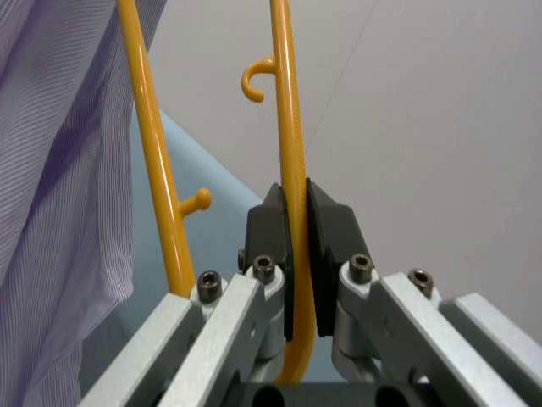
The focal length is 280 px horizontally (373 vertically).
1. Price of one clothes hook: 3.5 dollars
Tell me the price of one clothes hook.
One clothes hook costs 3.5 dollars.
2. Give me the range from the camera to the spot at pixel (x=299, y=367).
Approx. 12.0 cm
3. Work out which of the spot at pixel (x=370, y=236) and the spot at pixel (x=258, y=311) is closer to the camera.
The spot at pixel (x=258, y=311)
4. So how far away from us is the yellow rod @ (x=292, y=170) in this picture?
Approx. 12.7 cm
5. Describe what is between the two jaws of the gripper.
A glossy curved pole with a small hook on it is between the gripper's jaws.
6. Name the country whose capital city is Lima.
Lima is the capital of Peru.
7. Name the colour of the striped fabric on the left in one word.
Purple
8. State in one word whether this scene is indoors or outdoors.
Indoors
